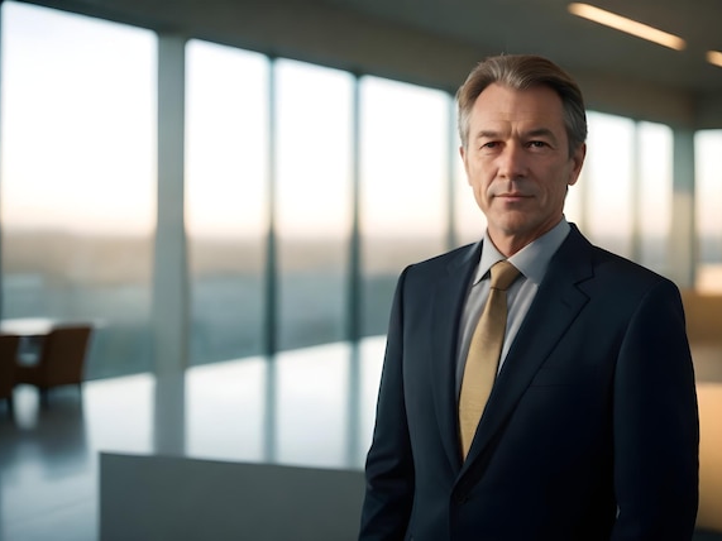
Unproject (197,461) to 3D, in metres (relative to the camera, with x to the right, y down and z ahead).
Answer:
(-0.70, 0.82, 4.28)

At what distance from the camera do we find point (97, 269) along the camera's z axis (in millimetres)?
10805

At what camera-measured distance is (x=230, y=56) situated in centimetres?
1147

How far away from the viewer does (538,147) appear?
5.11ft

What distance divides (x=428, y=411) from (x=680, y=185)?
49.6 ft

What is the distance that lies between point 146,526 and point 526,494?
314 centimetres

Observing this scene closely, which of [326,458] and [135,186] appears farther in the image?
[135,186]

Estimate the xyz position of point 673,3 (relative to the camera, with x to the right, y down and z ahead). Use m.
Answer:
(3.45, -2.95, 10.96)

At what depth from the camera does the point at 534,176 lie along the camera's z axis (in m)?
1.54

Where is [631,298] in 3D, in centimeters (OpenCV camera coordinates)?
(41, 4, 150)

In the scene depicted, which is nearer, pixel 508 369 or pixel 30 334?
pixel 508 369

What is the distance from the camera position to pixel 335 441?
16.0ft

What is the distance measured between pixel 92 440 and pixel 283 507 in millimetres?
3461

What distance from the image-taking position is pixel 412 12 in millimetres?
11777

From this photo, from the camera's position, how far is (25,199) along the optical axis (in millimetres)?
10130

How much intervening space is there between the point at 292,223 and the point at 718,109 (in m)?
6.90

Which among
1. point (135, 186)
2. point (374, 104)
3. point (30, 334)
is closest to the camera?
point (30, 334)

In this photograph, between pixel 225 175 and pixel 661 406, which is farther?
pixel 225 175

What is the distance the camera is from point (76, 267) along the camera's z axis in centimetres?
1063

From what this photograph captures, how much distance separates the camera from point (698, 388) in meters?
4.37

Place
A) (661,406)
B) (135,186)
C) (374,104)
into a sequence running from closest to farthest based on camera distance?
(661,406), (135,186), (374,104)

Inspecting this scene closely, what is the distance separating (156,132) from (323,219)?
9.09 feet

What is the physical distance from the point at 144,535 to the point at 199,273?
7235 millimetres
